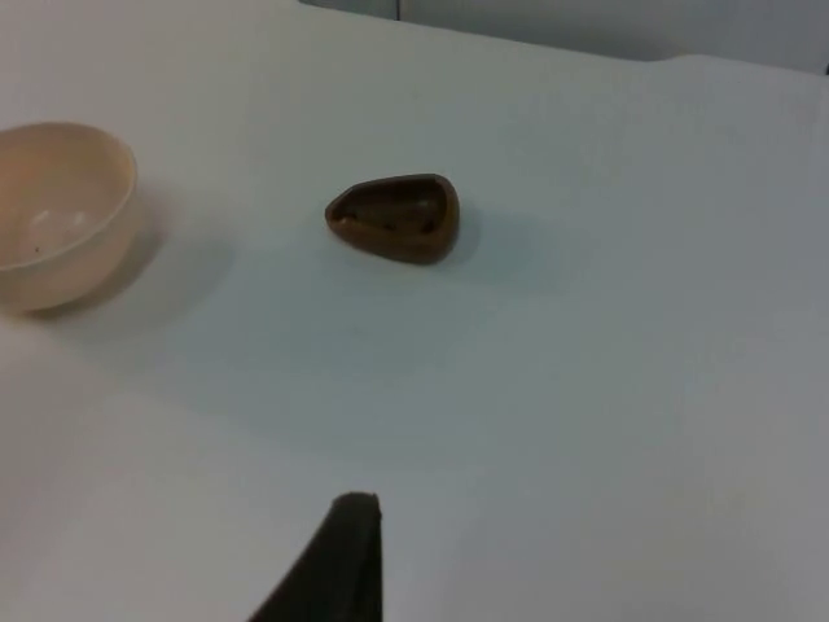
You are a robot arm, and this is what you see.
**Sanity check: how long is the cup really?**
That's around 0.094 metres.

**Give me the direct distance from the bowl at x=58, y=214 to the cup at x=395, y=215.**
0.244 metres

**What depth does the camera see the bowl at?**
Estimated at 0.576 metres.

